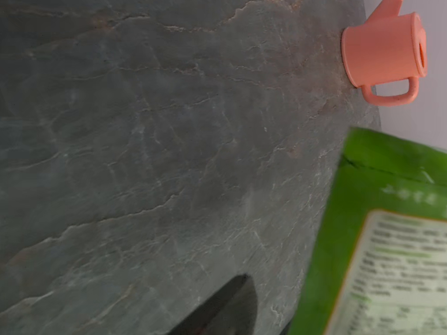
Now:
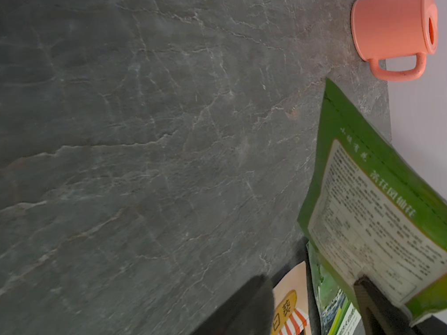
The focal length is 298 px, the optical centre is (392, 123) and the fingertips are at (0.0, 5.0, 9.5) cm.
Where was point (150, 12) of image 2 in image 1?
[152, 69]
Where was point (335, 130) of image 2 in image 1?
[374, 193]
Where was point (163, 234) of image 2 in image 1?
[175, 304]
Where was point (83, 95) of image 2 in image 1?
[87, 168]
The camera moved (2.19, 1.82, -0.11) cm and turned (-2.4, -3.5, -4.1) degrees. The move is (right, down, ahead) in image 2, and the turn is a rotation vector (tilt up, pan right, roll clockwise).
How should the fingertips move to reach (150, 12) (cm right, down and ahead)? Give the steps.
Same point in image 1: (152, 69)
Lens distortion: small
Corrected for the turn = (152, 69) rotated by (2.4, 3.5, 4.1) degrees = (183, 43)
Disparity in x = 183 - 150 = 33 px
Pixels from centre = 183 - 392 = -209 px
Depth = (focal length · move right - pixels from centre · move ahead) / disparity = (298 · 2.19 - (-209) · (-0.11)) / 33 = (652.62 - 22.99) / 33 = 629.63 / 33 = 19.1 cm
Right of the camera ≈ -15.6 cm
Down from the camera ≈ -6.7 cm
Offset = (right, down, depth) - fingertips = (-15.6, -6.7, 19.1) - (0.0, 5.0, 9.5) = (-15.6, -11.7, 9.6) cm
Is that point where the fingertips would close? no
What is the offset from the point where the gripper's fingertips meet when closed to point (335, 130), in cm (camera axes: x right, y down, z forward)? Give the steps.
Same point in image 1: (374, 193)
Lens distortion: small
Corrected for the turn = (374, 193) rotated by (2.4, 3.5, 4.1) degrees = (388, 179)
Disparity in x = 388 - 335 = 53 px
Pixels from centre = 388 - 392 = -4 px
Depth = (focal length · move right - pixels from centre · move ahead) / disparity = (298 · 2.19 - (-4) · (-0.11)) / 53 = (652.62 - 0.44) / 53 = 652.18 / 53 = 12.3 cm
Right of the camera = (x - centre x) · depth / focal length = (335 - 392) · 12.3 / 298 = -2.4 cm
Down from the camera = (y - centre y) · depth / focal length = (130 - 123) · 12.3 / 298 = 0.3 cm
Offset = (right, down, depth) - fingertips = (-2.4, 0.3, 12.3) - (0.0, 5.0, 9.5) = (-2.4, -4.7, 2.8) cm
Is that point where the fingertips would close? no
